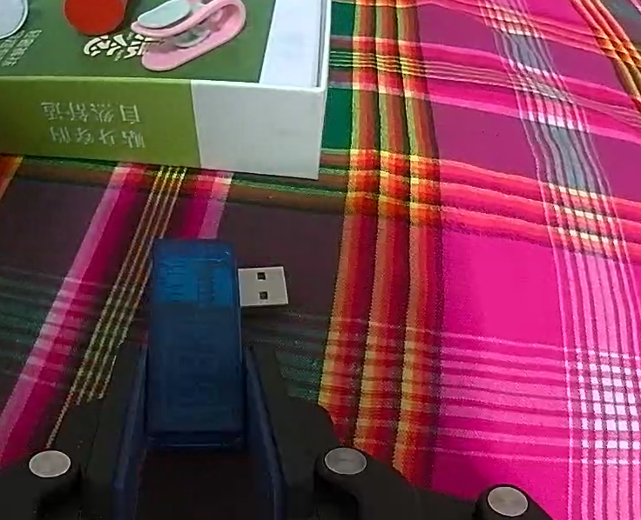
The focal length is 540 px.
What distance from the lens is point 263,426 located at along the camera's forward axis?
9.2 cm

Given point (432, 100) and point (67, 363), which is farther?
point (432, 100)

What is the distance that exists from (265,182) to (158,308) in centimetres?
6.2

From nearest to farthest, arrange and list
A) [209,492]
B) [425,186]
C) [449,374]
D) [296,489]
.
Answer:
[296,489] < [209,492] < [449,374] < [425,186]

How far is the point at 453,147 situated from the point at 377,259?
0.059 metres

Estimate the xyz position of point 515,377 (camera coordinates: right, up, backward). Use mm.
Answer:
(53, -31, -135)

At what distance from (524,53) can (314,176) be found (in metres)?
0.140

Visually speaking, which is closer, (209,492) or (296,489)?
(296,489)

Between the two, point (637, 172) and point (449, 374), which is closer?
point (449, 374)

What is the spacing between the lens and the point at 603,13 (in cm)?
27.9

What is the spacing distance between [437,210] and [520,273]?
3.3 cm

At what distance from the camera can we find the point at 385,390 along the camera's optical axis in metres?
0.131

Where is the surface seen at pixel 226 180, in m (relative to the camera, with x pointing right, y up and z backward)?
(-0.030, 0.025, -0.166)

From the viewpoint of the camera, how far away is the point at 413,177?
0.567 ft

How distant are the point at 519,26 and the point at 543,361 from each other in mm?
186

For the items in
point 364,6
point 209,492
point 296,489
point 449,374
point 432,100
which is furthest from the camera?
point 364,6

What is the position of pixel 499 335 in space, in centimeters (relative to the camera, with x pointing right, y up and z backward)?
(5.0, -2.1, -14.2)

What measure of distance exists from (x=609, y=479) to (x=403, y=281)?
0.082 metres

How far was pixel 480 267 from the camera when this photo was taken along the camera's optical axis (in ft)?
0.508

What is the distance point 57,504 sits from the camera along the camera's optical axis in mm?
67

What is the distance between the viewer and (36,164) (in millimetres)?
163

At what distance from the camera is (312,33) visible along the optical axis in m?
0.219

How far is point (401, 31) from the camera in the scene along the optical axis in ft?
0.748
